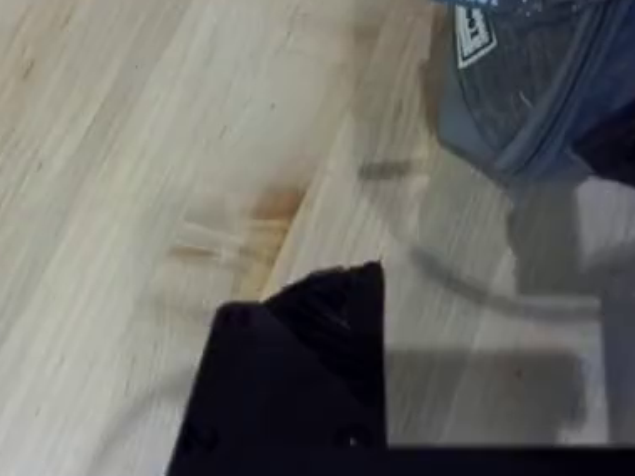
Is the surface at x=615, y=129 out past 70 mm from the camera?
Yes.
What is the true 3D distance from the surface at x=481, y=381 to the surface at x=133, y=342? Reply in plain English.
The distance of the surface at x=481, y=381 from the surface at x=133, y=342 is about 146 mm.
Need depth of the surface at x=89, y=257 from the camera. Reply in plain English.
The camera depth at the surface at x=89, y=257 is 277 mm.
